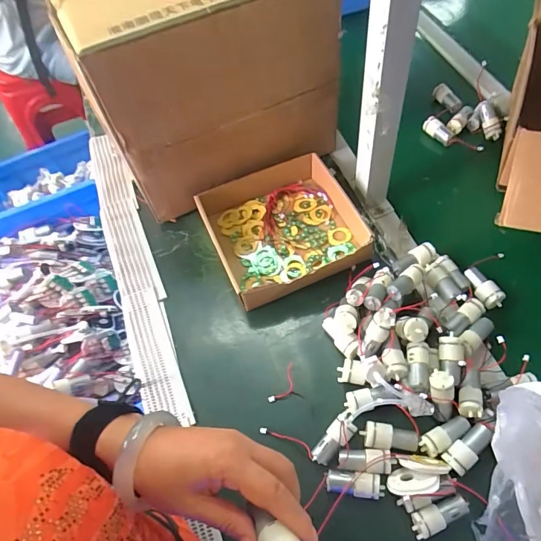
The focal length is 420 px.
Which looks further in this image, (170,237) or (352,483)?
(170,237)

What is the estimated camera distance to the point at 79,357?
2.227 ft

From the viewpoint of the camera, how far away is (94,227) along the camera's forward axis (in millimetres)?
896

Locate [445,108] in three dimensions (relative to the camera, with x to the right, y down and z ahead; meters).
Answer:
(0.337, -0.304, 0.817)

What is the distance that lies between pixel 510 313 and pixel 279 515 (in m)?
0.45

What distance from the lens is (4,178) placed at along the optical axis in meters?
1.32

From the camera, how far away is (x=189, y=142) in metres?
0.62

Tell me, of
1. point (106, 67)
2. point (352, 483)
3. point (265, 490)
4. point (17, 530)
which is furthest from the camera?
point (106, 67)

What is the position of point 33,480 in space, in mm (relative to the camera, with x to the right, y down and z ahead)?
(-119, 106, 207)

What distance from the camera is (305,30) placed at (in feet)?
1.96

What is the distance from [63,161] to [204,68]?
0.88 meters

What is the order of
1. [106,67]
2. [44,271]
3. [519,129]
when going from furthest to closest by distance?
[44,271] > [519,129] > [106,67]

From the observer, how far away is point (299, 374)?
0.55 m

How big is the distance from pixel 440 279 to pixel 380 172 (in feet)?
0.61

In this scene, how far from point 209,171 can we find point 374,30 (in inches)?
11.71

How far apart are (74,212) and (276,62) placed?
52.1cm

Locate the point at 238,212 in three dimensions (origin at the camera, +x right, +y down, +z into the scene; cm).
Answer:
(-4.9, -9.1, 70.3)

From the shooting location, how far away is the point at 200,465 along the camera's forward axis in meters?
0.27

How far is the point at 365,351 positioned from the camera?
1.668ft

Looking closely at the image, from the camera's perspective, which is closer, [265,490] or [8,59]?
[265,490]

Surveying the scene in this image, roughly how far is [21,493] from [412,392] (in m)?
0.40

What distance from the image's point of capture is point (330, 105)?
740 mm
